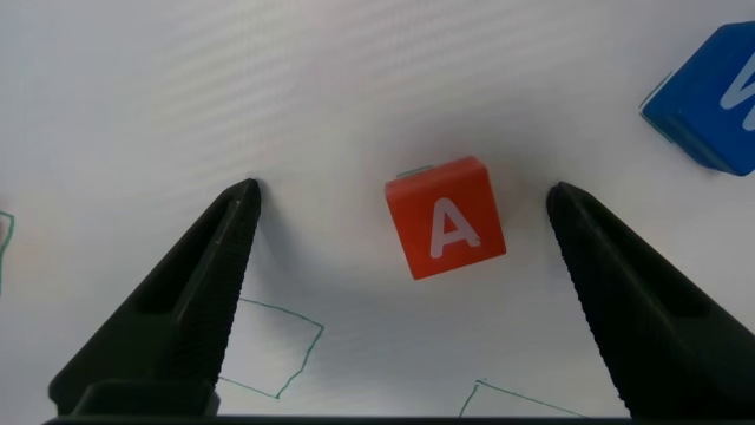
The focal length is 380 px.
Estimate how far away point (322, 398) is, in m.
0.153
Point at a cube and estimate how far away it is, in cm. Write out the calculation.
Position in the image: (446, 220)
Edge pixels: (431, 168), (459, 266)
Span in pixels = sqrt((459 - 431)**2 + (266 - 168)**2) = 102 px
True span ~ 3.0 cm
Distance from the camera = focal length * true span / span in pixels = 380 * 3.0 / 102 = 11.2 cm
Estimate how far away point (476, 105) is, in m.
0.113
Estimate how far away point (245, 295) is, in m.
0.137
